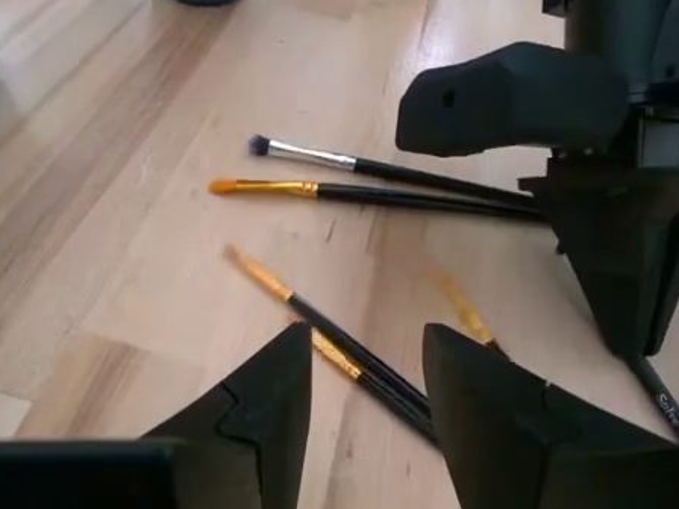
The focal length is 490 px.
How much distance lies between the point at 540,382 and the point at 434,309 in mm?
117

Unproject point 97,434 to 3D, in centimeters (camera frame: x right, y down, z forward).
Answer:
(-7.1, 5.3, 14.0)

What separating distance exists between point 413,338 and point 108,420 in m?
0.106

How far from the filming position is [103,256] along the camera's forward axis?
175 mm

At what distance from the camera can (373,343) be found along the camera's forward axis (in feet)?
0.582

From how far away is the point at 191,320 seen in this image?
16.8 centimetres

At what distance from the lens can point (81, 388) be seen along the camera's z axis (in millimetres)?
146

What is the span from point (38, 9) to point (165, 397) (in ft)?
0.751

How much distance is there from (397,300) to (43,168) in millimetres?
151

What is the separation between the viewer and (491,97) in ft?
0.464

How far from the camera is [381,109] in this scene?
26.3 cm

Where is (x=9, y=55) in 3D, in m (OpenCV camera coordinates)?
(-0.158, -0.095, 0.229)

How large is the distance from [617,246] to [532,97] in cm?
7.9

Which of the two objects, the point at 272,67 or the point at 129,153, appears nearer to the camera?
the point at 129,153

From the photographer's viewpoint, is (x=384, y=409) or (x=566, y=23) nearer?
(x=384, y=409)

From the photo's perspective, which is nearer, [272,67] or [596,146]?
[596,146]

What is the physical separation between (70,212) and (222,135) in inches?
2.96

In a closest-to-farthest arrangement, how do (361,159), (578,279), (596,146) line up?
(596,146) < (578,279) < (361,159)

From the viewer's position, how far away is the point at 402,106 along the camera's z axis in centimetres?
17.2

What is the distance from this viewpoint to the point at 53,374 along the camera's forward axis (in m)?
0.147

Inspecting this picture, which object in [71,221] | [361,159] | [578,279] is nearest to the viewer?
[71,221]

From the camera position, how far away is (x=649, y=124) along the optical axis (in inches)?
6.35

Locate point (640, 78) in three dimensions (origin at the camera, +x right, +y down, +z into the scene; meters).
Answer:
(0.099, -0.058, 0.164)
